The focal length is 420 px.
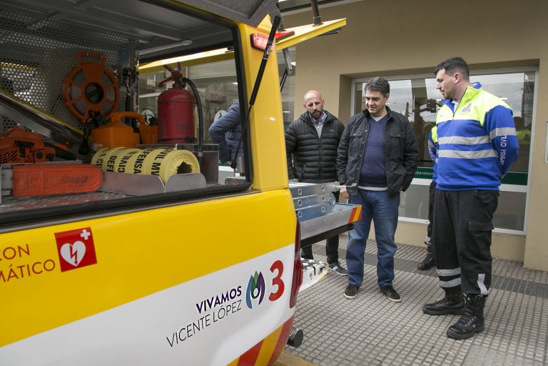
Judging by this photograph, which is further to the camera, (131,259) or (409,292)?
(409,292)

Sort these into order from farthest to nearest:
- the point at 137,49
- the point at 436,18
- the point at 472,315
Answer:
the point at 436,18 > the point at 472,315 > the point at 137,49

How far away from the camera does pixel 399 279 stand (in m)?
4.75

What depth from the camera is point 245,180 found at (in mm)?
1793

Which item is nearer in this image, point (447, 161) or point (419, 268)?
point (447, 161)

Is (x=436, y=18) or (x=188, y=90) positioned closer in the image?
(x=188, y=90)

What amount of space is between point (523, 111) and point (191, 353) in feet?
18.3

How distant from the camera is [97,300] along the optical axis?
1.14m

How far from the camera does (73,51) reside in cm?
224

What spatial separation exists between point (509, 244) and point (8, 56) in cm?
572

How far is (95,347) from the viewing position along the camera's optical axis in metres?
1.13

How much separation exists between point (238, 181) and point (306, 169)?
2.91 metres

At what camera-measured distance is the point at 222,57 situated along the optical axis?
2779 millimetres

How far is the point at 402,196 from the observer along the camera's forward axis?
6.30 m

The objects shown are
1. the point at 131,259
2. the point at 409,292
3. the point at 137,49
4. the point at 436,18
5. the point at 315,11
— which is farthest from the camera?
the point at 436,18

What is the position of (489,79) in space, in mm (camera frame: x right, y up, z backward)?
(2887, 1379, -5605)

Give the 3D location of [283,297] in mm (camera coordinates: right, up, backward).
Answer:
(44, -523, -1913)

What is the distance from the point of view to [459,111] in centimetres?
331

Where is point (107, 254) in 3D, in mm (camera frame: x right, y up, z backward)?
(-464, -198, -1167)

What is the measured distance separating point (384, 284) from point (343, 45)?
368 centimetres

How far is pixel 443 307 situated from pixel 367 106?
1.98 meters

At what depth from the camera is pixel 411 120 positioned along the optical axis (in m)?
6.28

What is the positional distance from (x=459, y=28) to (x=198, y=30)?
443 centimetres
